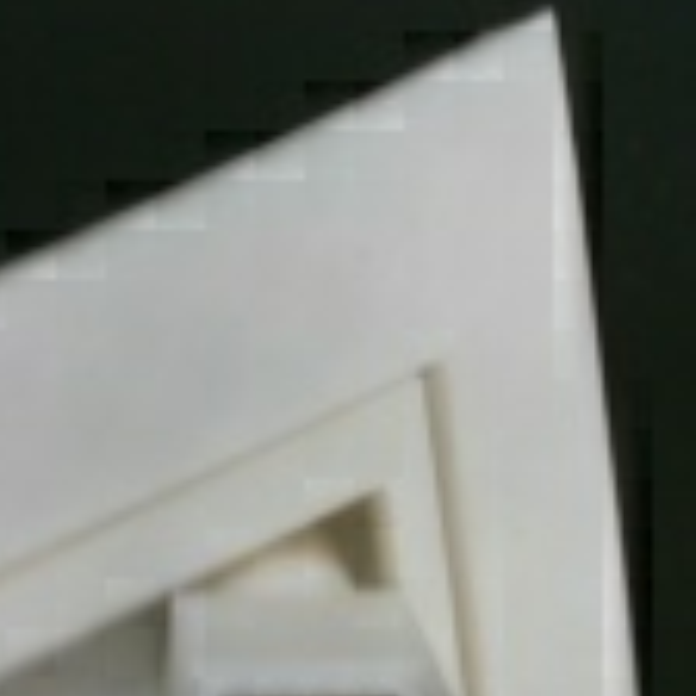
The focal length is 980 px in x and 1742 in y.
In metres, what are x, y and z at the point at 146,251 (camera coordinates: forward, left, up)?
(0.118, 0.025, 0.007)

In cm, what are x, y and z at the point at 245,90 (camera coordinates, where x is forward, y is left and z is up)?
(14.7, 1.5, 2.2)

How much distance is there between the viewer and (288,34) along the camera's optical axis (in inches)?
5.79

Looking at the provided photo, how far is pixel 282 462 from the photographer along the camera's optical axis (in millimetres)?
123

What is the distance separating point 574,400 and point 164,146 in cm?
6.2

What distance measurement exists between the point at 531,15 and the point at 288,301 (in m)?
0.053

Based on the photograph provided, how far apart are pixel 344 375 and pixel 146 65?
0.145 ft

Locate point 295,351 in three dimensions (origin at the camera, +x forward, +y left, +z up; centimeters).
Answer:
(12.2, 0.7, 0.0)

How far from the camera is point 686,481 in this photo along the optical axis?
6.41 inches

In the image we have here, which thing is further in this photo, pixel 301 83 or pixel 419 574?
pixel 301 83

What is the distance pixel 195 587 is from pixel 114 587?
1.0 cm

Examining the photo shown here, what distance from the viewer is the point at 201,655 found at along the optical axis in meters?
0.109

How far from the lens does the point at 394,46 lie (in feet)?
0.491

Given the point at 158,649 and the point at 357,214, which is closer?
the point at 357,214

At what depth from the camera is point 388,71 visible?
0.150 meters

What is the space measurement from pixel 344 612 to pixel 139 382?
0.030 m

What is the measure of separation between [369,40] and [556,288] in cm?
3.9

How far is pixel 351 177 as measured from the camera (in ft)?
0.399

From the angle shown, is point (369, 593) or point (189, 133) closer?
point (369, 593)

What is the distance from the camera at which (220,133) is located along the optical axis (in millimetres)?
146

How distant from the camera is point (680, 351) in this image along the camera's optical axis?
0.528 ft
